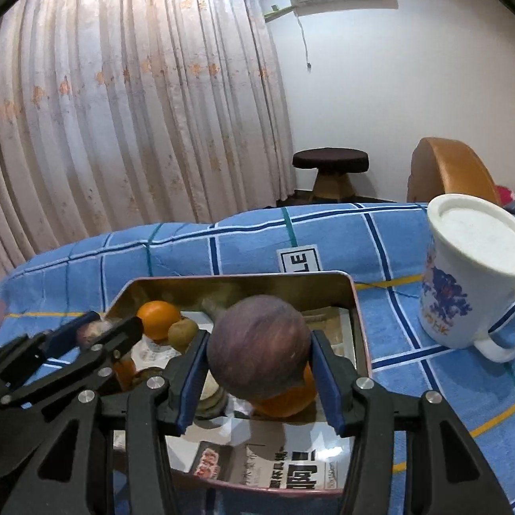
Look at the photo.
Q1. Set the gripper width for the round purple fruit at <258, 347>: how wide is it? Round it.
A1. 5cm

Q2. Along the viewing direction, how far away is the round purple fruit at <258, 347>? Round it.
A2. 10cm

